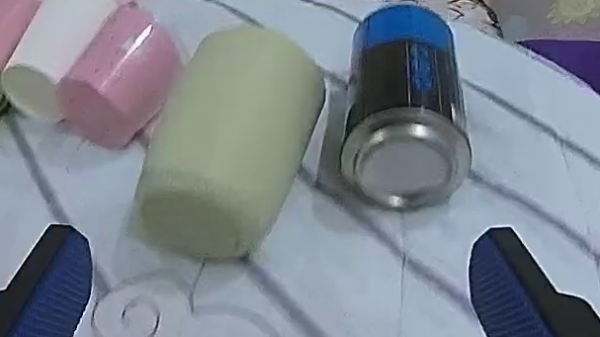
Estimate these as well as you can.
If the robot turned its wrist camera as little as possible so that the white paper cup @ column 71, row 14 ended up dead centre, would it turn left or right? left
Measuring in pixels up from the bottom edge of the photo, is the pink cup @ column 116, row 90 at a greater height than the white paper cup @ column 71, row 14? no
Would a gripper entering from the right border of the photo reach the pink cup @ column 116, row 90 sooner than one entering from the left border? no
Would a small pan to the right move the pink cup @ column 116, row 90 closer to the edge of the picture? yes
